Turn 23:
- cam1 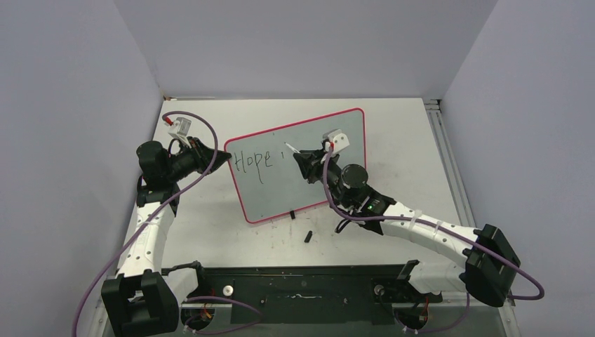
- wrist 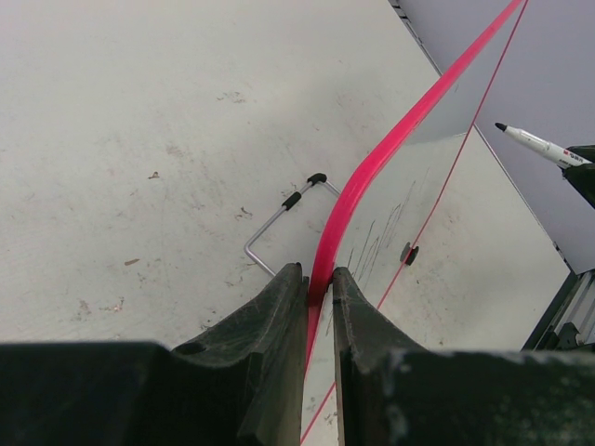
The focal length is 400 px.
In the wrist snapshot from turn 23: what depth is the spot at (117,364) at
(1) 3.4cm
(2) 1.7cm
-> 1
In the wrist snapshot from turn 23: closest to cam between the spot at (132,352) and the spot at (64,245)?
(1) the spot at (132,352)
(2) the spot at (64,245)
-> 1
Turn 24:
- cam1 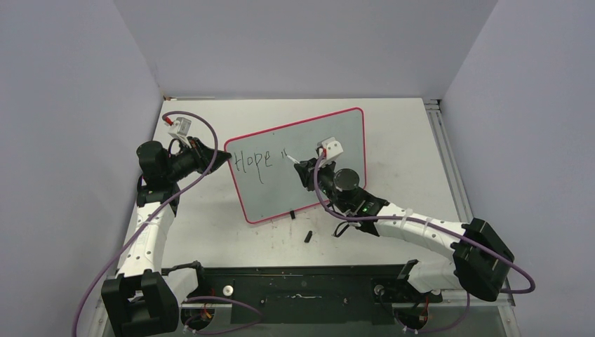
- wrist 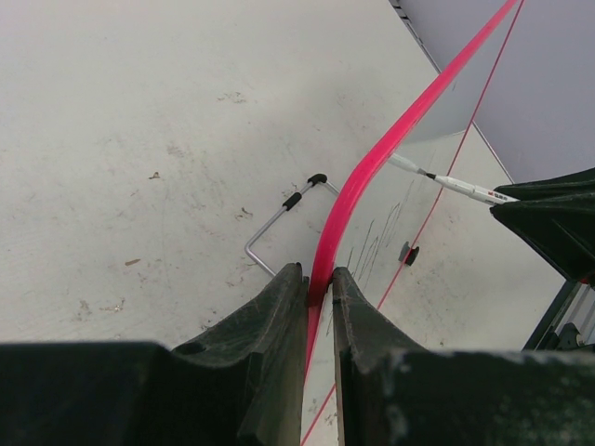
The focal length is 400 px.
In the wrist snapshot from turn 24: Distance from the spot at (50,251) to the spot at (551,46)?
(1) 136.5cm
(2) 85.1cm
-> 2
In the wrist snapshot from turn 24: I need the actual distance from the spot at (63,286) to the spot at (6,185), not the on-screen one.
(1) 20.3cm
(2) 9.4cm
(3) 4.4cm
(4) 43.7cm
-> 2
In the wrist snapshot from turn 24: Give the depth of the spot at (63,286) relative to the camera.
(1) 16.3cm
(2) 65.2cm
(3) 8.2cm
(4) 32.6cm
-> 4
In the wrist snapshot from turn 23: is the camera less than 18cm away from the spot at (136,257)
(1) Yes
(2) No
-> 2
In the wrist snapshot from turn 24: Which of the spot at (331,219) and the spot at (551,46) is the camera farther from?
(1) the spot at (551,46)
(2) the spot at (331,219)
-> 1
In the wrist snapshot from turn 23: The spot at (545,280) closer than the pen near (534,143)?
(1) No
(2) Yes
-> 1
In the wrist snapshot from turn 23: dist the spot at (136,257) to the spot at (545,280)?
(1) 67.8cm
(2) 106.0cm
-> 1
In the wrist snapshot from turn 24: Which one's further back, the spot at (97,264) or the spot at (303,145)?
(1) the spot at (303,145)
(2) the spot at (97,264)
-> 1
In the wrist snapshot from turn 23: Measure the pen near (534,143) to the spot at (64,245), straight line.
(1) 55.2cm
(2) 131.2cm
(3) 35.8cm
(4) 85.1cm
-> 3
